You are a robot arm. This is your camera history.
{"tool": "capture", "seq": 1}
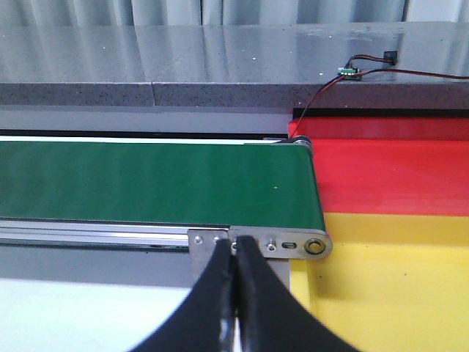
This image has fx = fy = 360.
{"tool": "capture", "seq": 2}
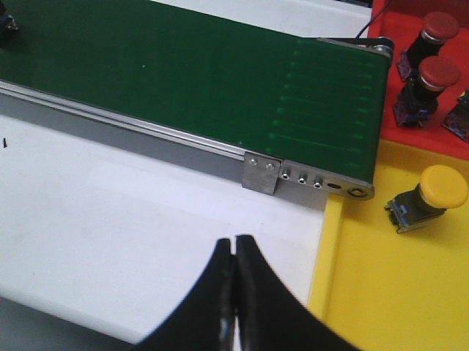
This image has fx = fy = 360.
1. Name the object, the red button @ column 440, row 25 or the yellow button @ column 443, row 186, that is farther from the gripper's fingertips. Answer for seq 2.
the red button
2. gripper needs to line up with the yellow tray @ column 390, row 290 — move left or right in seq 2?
right
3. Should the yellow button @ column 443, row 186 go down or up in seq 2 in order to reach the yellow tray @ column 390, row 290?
down
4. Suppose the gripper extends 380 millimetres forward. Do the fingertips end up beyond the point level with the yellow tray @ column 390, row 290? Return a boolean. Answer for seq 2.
true
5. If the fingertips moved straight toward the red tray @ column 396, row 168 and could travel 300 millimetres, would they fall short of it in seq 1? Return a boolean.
true
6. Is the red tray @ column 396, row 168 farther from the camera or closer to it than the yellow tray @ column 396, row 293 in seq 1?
farther
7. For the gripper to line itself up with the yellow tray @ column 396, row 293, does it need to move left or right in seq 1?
right
